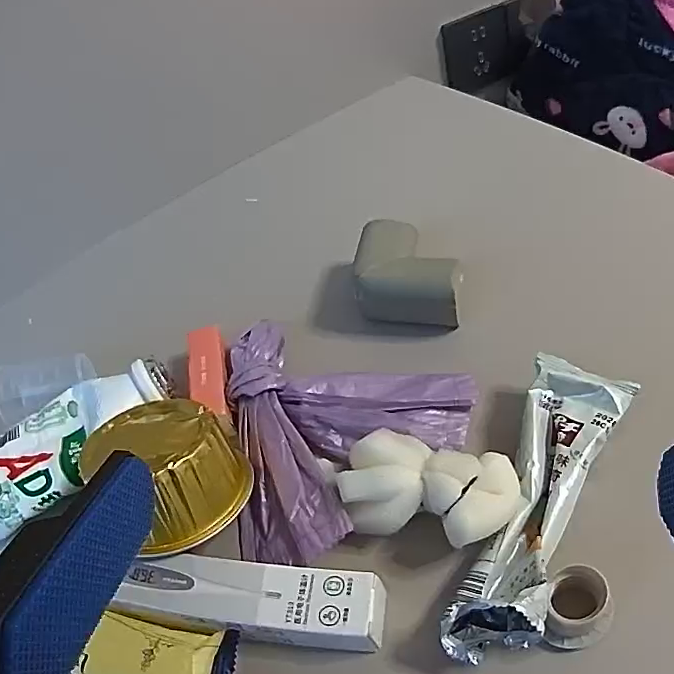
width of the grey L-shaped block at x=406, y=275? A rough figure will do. 2 inches
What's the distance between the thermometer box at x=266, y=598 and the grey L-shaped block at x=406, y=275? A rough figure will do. 7 inches
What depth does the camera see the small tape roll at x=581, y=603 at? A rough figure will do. 8 inches
